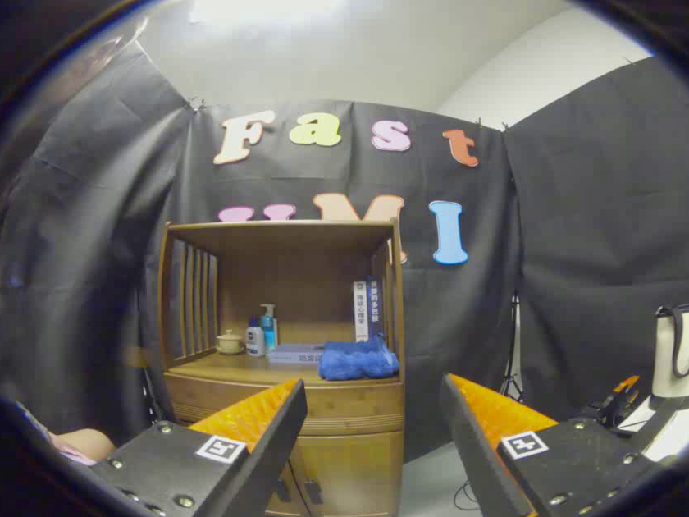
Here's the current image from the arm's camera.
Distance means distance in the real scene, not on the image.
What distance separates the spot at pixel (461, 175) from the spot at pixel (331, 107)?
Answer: 78.2 centimetres
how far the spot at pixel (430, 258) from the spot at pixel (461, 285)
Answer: 18.5 centimetres
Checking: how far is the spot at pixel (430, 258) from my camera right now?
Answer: 102.5 centimetres
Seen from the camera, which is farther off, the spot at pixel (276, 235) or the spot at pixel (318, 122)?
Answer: the spot at pixel (318, 122)
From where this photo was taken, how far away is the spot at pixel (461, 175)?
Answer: 115.2 centimetres
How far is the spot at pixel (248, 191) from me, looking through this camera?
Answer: 106.2 centimetres
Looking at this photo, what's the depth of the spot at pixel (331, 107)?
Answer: 121.2 centimetres
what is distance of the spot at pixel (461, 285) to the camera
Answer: 100.6 centimetres
